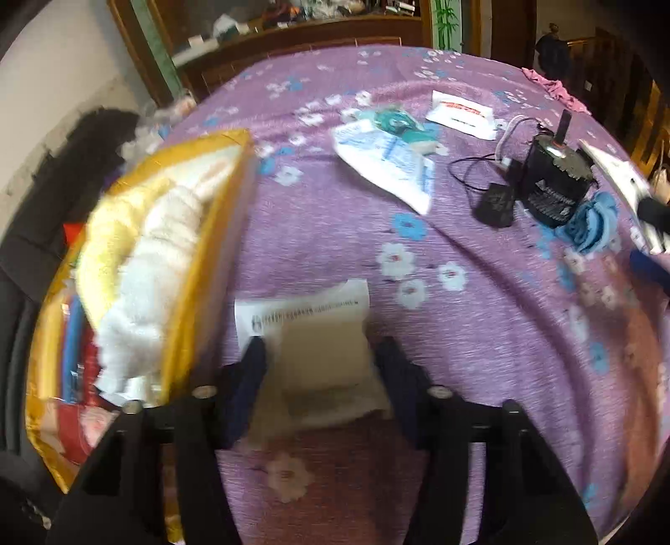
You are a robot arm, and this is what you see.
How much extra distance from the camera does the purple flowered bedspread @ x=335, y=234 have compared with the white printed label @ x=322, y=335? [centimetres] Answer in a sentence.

Compared with the white printed label @ x=322, y=335, the purple flowered bedspread @ x=335, y=234 is farther from the lens by 3.4 centimetres.

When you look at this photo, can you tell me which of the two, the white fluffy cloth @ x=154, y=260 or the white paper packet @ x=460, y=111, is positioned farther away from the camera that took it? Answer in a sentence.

In this photo, of the white fluffy cloth @ x=154, y=260 and the white paper packet @ x=460, y=111, the more distant one is the white paper packet.

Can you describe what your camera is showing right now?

My black gripper is over a table with a flowered cloth, near a white packet, with a yellow-edged container of cloths and other items on the left and more packets, a black device and a cabinet further back.

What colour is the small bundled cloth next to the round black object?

Greyish blue

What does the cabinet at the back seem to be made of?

It seems to be made of wood.

